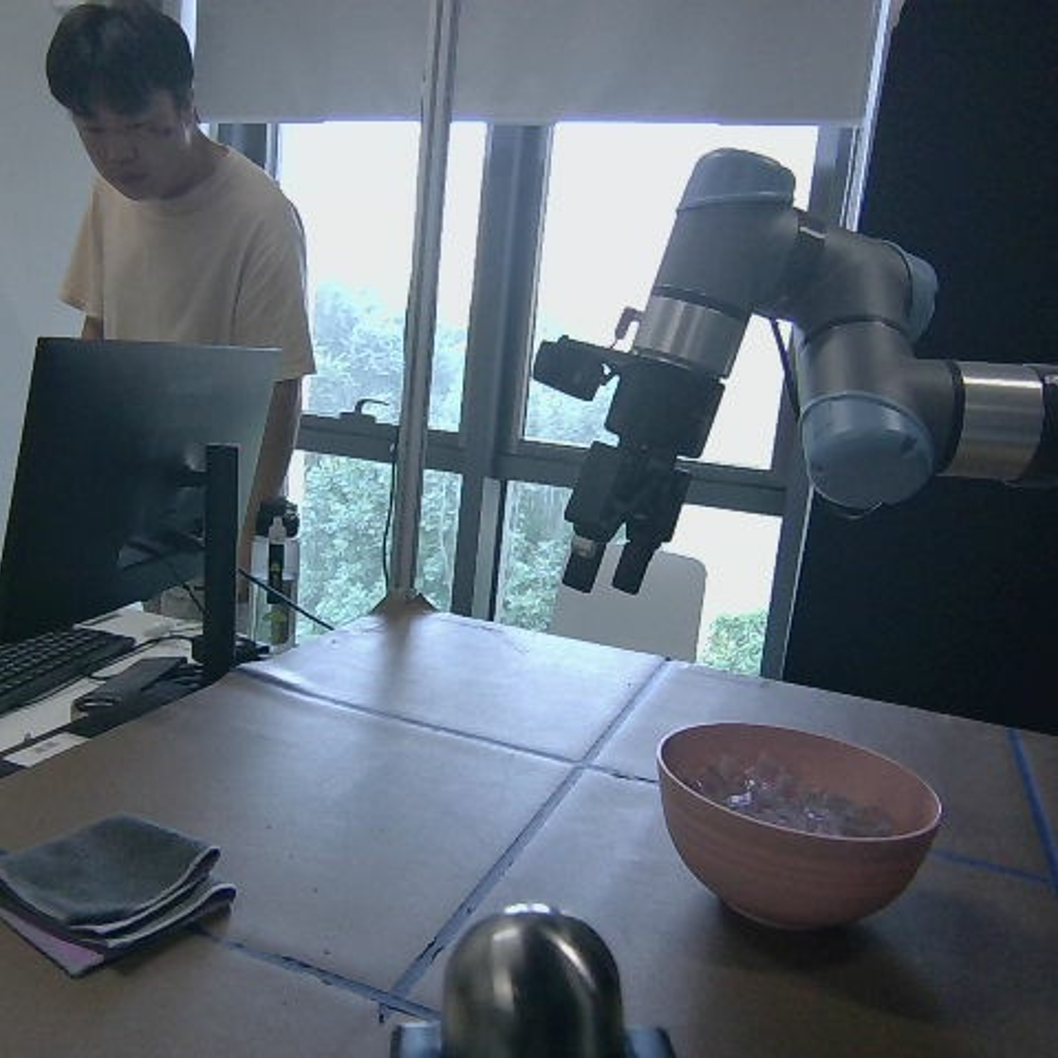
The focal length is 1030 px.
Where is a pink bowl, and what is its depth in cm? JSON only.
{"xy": [783, 876], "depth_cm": 66.0}
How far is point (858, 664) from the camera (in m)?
2.010
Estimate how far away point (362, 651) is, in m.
1.252
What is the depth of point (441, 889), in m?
0.729
